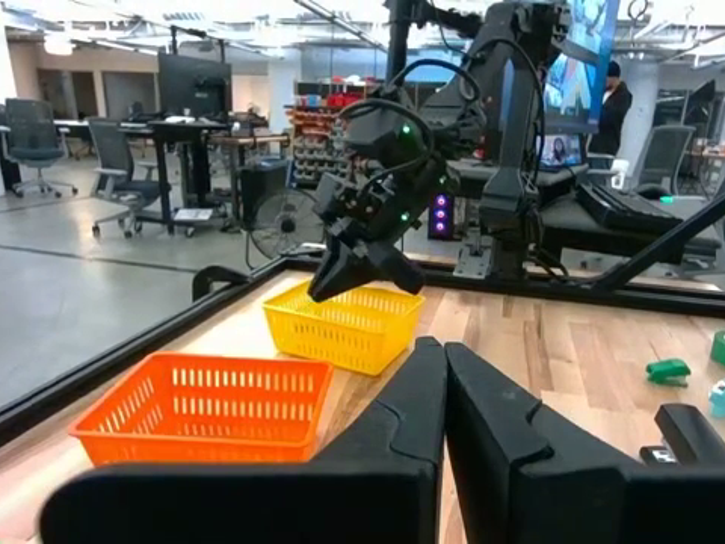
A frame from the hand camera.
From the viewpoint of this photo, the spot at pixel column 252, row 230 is 3.70 m away.
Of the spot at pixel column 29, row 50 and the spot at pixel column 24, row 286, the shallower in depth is the spot at pixel column 24, row 286.
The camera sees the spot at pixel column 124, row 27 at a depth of 4.59 m.
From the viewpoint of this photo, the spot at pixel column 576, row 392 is 0.51 m away.
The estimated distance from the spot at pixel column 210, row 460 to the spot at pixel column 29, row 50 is 5.70 m.
